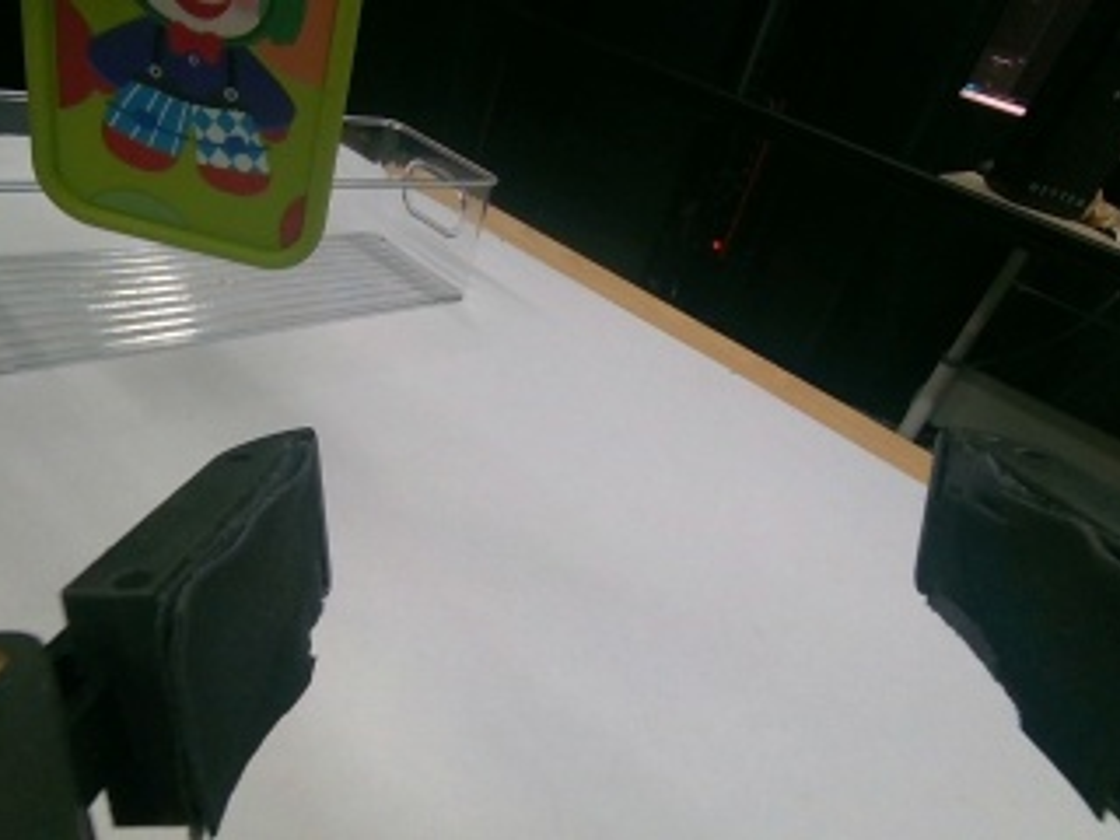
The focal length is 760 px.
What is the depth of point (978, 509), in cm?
8.4
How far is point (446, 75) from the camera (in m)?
1.377
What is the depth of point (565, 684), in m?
0.237
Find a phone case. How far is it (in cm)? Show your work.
Position in the image: (187, 89)
Opposite edges: (33, 134), (337, 134)
Span in the image = 337 − 33 = 304 px
True span ≈ 7.8 cm
Depth = focal length × true span ÷ span in the image = 760 × 7.8 ÷ 304 = 19.5 cm
